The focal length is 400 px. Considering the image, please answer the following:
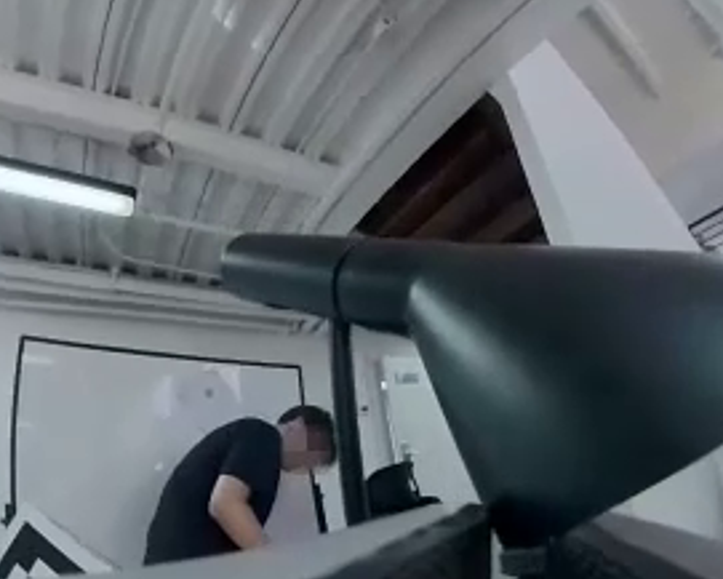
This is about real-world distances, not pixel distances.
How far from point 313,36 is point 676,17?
16.335 feet

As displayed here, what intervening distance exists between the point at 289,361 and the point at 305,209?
1452 millimetres

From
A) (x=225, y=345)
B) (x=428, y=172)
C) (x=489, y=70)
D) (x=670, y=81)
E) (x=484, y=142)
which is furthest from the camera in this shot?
(x=670, y=81)

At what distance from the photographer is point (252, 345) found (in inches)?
141.14

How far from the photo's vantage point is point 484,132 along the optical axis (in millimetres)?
1952

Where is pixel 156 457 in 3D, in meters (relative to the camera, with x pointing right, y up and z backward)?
(-0.842, -0.631, -1.577)

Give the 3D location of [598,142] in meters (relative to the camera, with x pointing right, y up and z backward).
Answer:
(1.363, 0.929, -2.059)

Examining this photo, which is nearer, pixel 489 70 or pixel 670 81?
pixel 489 70

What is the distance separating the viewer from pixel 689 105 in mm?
4235

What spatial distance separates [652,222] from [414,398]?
2.76 meters

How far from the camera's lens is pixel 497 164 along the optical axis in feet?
7.14

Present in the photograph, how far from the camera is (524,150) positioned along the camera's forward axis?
144.5 cm

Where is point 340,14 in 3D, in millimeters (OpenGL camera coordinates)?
(-165, 1180, -1648)

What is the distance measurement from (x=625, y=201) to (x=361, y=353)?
285.8 cm

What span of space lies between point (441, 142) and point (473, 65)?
0.63 metres

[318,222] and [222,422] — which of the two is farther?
[318,222]

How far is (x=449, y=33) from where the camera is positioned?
1.65 m

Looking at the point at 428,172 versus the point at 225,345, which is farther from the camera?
the point at 225,345

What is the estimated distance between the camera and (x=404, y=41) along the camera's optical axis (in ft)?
5.81

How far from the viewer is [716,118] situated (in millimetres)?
4060

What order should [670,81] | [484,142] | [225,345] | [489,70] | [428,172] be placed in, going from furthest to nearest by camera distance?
[670,81], [225,345], [428,172], [484,142], [489,70]

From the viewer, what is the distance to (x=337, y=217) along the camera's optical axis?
2556mm

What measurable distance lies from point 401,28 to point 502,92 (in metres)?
0.56
